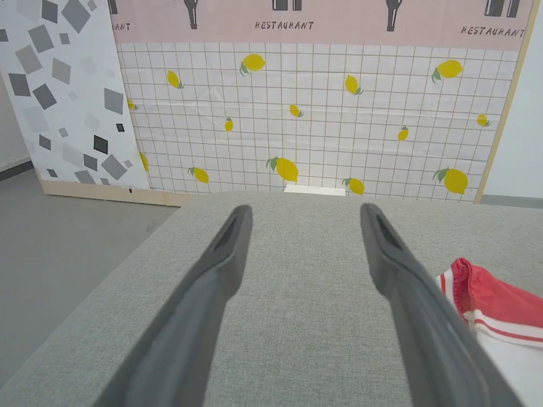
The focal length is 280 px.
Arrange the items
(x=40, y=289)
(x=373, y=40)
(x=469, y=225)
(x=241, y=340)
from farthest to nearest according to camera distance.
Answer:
(x=40, y=289) → (x=373, y=40) → (x=469, y=225) → (x=241, y=340)

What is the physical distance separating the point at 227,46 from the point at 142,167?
54.4cm

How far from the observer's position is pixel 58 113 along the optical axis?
3.383ft

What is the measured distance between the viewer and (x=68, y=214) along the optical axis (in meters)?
1.12

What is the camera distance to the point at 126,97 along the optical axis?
943 mm

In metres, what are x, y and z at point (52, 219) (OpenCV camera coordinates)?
(-0.828, 0.060, 1.094)

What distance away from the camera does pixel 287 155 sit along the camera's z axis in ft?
3.02

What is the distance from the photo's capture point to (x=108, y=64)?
0.90m

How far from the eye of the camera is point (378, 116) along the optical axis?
2.613 feet

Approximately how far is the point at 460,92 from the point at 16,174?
6.541 ft

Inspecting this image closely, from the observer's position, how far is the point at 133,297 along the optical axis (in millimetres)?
298

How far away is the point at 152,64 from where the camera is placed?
87.4cm

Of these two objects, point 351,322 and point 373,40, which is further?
point 373,40

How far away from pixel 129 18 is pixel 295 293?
3.115 feet

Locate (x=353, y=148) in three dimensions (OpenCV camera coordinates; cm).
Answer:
(25.8, -17.4, 85.9)

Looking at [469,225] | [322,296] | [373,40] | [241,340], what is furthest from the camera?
[373,40]

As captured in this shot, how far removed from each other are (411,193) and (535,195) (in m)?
0.53

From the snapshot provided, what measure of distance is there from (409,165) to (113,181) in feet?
3.59

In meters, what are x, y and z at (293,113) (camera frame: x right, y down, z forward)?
(0.068, -0.281, 0.849)

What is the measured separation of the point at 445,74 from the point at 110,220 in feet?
3.96

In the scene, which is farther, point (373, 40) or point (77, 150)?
point (77, 150)

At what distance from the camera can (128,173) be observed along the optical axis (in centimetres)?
109.6

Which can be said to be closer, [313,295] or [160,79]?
[313,295]
